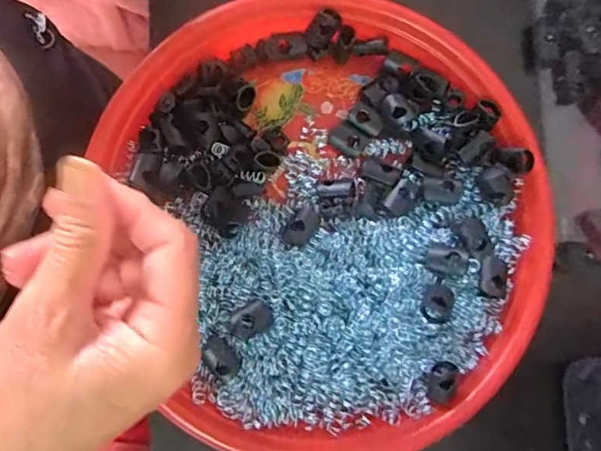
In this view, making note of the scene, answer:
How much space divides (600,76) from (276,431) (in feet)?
0.884

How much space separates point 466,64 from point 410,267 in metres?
0.114

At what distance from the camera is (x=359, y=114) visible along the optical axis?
28.3 centimetres

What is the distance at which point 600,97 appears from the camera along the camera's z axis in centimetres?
30.5

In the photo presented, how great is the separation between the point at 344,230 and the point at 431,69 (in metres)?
0.104

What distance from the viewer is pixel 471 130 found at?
274mm

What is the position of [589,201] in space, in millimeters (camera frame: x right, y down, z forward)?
(170, -15, 310)

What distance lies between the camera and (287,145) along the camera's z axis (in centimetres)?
27.6

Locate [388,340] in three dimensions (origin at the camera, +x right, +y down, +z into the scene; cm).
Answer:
(4.4, 5.9, 26.2)

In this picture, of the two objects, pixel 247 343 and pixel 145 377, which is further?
pixel 247 343

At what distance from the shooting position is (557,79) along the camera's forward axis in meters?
0.309

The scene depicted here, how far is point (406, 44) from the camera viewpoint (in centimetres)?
27.8

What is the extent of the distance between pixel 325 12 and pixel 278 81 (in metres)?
0.044

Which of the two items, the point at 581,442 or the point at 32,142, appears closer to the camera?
the point at 581,442

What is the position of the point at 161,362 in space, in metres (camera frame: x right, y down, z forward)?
(-0.048, 0.047, 0.172)

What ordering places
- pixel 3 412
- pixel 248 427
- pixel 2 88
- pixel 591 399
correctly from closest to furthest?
pixel 3 412 → pixel 248 427 → pixel 591 399 → pixel 2 88

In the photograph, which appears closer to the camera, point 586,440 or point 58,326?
point 58,326

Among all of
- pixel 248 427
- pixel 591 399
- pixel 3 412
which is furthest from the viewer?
pixel 591 399

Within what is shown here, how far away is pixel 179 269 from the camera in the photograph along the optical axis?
0.609 feet

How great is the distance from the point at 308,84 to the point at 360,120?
3.6cm

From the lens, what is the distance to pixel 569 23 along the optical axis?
11.79 inches

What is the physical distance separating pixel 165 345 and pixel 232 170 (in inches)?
4.40

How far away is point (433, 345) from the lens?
0.265m
